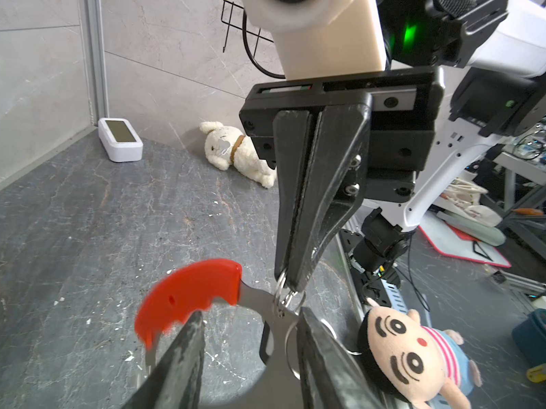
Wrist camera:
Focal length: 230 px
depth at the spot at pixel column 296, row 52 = 111 mm.
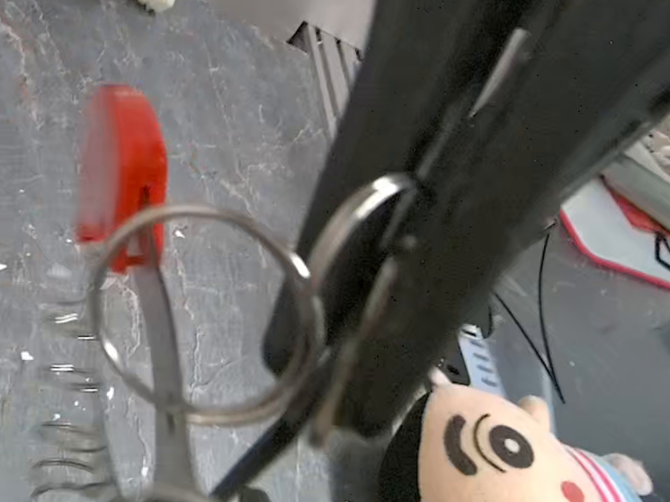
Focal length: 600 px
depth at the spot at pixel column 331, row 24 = 731 mm.
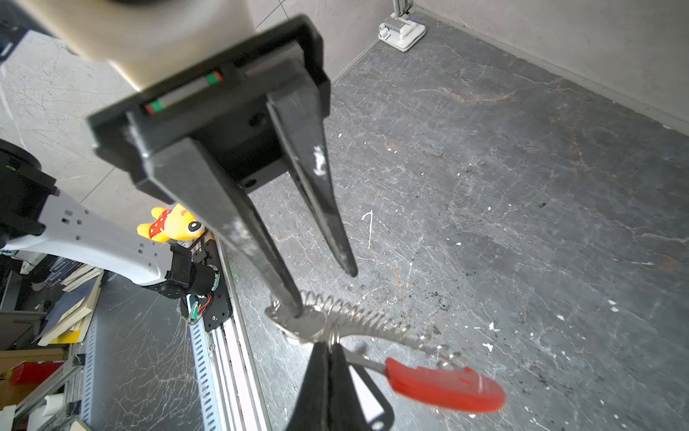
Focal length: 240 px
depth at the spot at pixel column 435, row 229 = 398 mm.
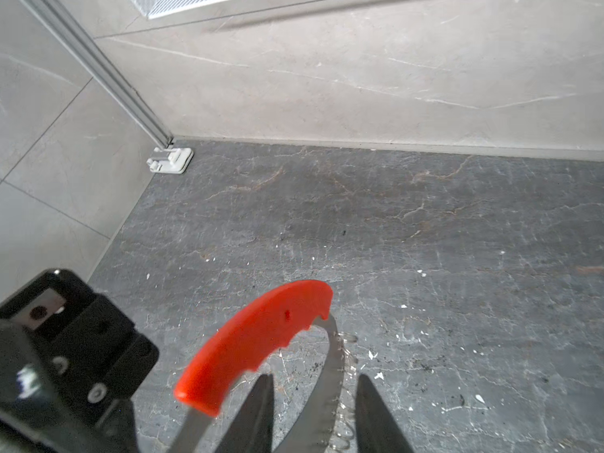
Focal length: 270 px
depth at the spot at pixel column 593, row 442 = 252 mm.
